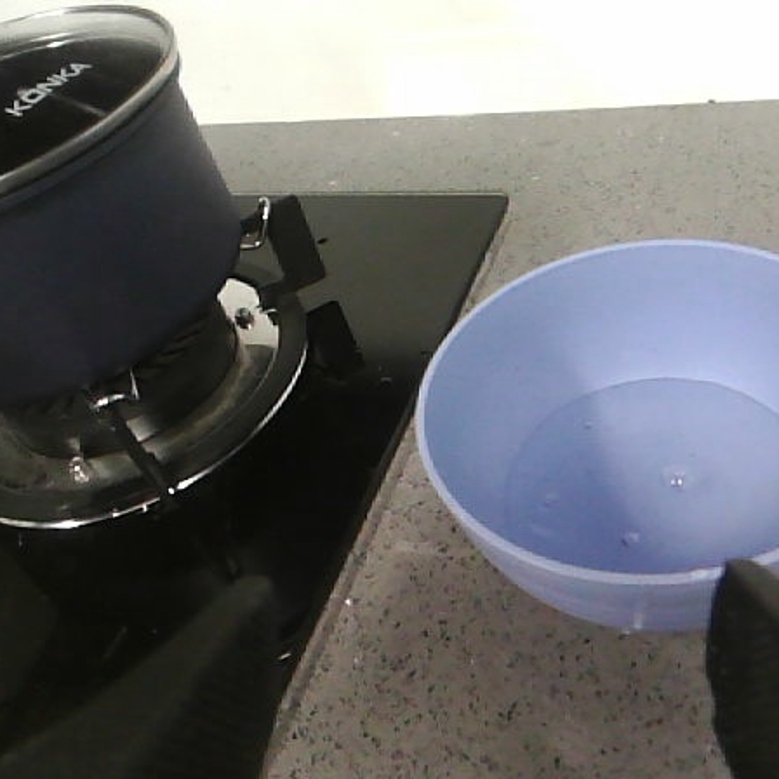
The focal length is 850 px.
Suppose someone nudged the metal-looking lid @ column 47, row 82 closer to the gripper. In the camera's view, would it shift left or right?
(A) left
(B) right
(B)
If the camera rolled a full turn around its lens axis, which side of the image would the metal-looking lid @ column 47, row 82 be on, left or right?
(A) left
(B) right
(A)
